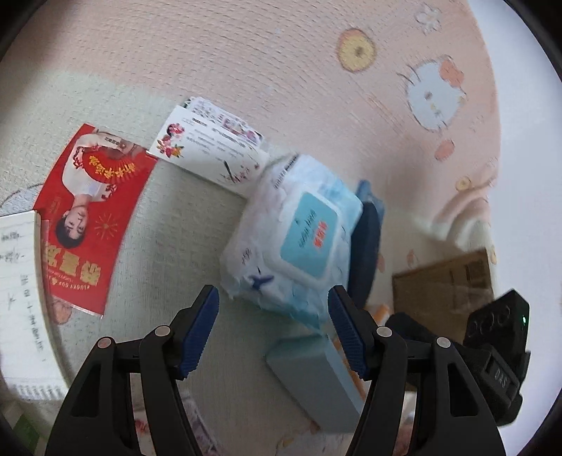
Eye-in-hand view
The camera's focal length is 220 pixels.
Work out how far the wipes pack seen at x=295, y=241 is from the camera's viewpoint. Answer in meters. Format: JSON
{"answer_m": 0.180}
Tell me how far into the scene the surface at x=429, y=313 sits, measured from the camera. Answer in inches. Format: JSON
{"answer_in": 10.8}
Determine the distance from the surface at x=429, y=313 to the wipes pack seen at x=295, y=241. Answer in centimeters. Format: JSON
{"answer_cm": 28.5}
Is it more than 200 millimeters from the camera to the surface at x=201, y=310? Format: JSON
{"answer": false}
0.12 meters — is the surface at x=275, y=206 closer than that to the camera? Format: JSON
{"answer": false}
